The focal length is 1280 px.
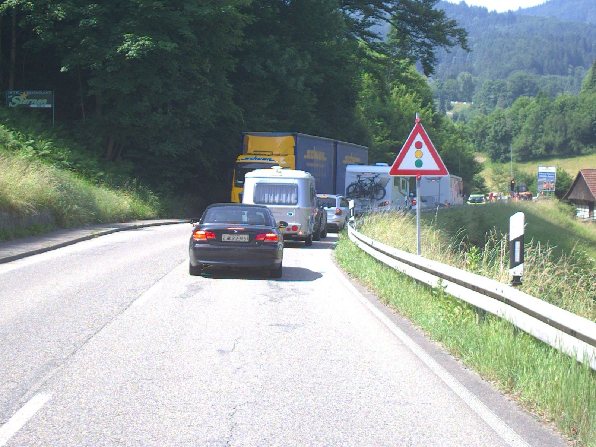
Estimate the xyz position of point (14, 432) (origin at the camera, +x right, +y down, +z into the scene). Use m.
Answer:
(-1.81, 1.33, 8.14)

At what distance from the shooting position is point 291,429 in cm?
851

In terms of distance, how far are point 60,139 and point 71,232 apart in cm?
1551

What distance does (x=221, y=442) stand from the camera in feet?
26.0

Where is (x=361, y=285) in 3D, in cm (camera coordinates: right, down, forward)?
(112, 110, 2257)

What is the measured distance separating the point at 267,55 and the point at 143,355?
51.1 metres

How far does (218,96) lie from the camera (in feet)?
188

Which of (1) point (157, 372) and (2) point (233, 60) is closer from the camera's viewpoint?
(1) point (157, 372)

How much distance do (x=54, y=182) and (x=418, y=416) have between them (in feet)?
96.1

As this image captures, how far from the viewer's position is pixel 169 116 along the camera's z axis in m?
54.5

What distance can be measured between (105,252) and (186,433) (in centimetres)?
2396

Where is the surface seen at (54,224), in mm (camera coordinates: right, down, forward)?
(-7169, 22, 37558)

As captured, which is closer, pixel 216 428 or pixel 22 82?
pixel 216 428

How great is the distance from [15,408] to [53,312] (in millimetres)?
7241

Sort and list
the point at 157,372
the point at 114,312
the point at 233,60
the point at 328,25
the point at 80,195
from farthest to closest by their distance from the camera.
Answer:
the point at 328,25 > the point at 233,60 > the point at 80,195 > the point at 114,312 > the point at 157,372

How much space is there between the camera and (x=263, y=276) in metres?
24.1

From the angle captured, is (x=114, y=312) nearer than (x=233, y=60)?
Yes

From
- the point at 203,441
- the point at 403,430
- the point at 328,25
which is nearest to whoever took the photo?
the point at 203,441

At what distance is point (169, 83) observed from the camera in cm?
5359

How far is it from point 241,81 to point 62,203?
26.4 meters

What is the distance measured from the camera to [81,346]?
503 inches

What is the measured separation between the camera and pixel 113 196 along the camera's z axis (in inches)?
1923

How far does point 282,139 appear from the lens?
189 ft
